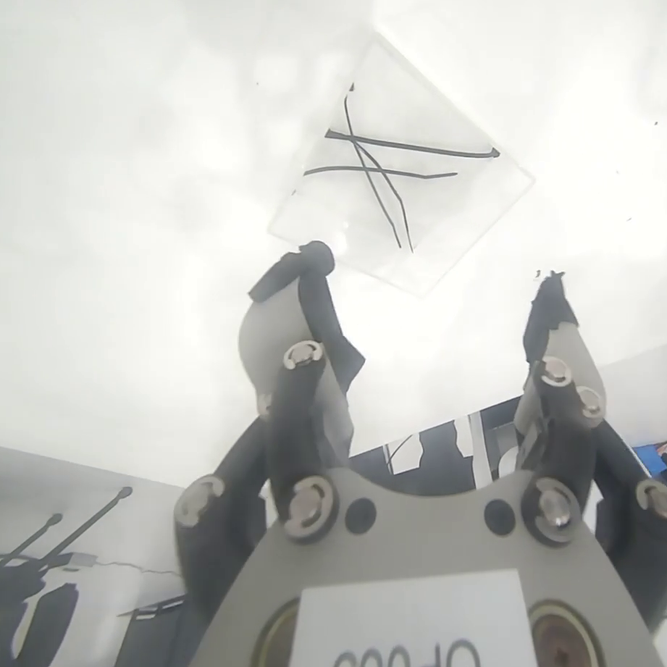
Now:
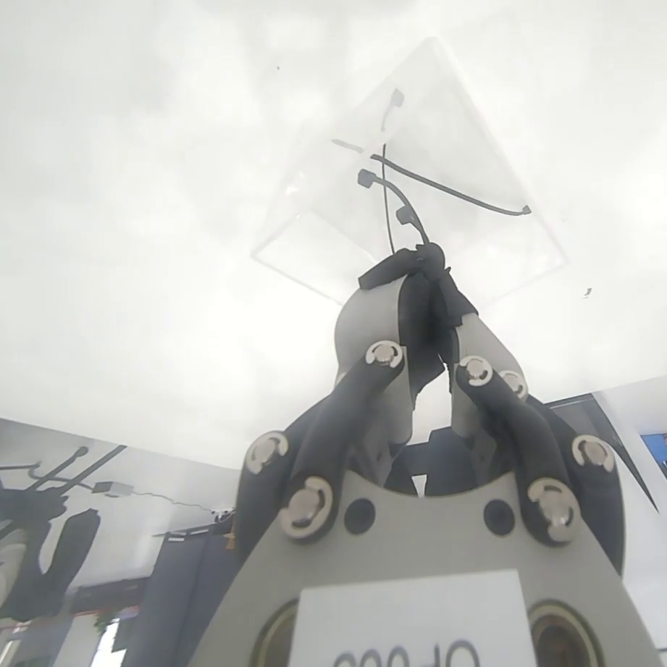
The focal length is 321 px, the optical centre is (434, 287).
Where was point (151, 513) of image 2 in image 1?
[117, 587]
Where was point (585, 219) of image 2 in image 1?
[520, 203]
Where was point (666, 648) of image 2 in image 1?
hidden
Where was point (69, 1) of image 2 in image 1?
[96, 35]
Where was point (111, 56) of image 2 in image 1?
[125, 76]
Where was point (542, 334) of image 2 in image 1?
[504, 317]
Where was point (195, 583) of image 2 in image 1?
out of view
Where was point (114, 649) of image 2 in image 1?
out of view
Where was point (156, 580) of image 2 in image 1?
out of view
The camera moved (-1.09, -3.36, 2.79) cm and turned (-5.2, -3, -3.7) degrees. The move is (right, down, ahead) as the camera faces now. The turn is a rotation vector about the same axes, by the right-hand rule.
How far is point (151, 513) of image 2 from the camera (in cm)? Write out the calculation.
Same point in image 1: (117, 587)
Lens distortion: small
Without the rotation = (117, 587) rotated by (5.2, 3, 3.7) degrees = (153, 507)
Parallax in y = 507 − 513 = -6 px, too small to triangulate
Estimated depth ≈ 302.2 cm
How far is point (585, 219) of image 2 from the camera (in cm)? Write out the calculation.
Same point in image 1: (520, 203)
Lens distortion: small
Without the rotation = (520, 203) rotated by (5.2, 3, 3.7) degrees = (547, 176)
Parallax in y = 176 − 219 = -43 px
Pixels from centre = 176 − 287 = -111 px
Depth = (focal length × move down − pixels from centre × move ahead) / parallax = (321 × (-3.36) − (-111) × 2.79) / (-43) = (-1078.56 − (-309.69)) / (-43) = -768.87 / (-43) = 17.9 cm
